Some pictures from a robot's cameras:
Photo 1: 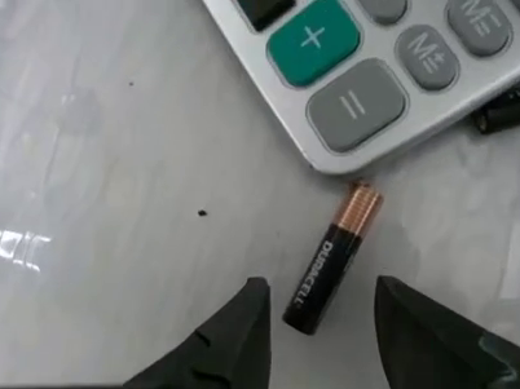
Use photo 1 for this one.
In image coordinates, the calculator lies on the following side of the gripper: right.
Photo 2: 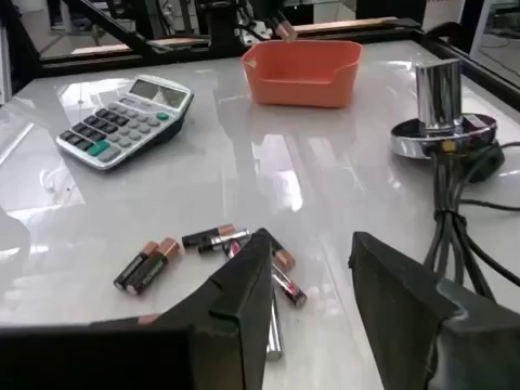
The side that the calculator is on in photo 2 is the left.
